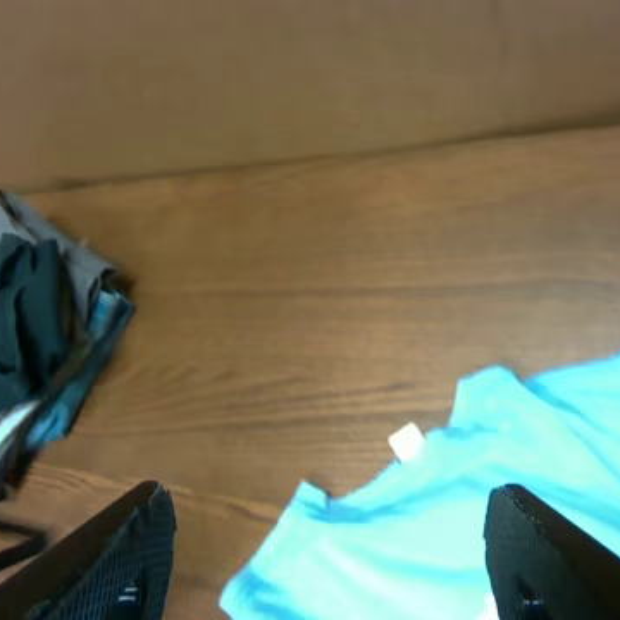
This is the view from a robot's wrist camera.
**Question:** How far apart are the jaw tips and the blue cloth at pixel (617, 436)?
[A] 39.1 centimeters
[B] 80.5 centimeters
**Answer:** A

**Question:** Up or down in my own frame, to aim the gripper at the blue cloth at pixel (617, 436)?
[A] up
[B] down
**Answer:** B

